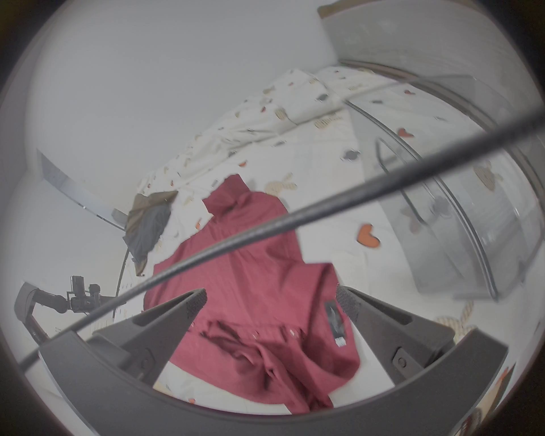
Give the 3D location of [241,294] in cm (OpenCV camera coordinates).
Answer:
(-5.5, 13.7, 24.4)

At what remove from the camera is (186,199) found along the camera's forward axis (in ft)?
2.070

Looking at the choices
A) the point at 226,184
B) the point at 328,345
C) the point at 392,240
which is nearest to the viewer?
the point at 328,345

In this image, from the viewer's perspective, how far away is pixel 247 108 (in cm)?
67.0

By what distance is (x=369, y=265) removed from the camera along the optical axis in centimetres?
18.0

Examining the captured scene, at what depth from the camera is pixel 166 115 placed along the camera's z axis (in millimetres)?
795

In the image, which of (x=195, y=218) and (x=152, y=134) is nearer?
(x=195, y=218)

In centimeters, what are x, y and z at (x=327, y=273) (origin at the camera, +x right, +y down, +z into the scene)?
(8.0, 7.9, 19.6)

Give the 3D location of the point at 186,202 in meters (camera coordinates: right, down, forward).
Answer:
(-0.384, -0.070, 0.608)

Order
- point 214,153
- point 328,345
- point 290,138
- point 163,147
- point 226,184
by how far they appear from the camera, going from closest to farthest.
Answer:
point 328,345 → point 226,184 → point 290,138 → point 214,153 → point 163,147

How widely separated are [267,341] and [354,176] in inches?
12.40

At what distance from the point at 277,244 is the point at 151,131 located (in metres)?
1.346

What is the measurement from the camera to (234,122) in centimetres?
68.3

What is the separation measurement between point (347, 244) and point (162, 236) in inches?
29.29

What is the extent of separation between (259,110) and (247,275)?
0.661 meters

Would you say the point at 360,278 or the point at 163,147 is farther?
the point at 163,147

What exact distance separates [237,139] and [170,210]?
50.1 cm

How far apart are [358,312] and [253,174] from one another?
1.351 ft

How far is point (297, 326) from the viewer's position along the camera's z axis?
0.171 m

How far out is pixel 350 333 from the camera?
146 millimetres

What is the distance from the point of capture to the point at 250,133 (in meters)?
0.496

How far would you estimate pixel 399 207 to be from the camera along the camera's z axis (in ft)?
0.607

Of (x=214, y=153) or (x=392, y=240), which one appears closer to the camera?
(x=392, y=240)
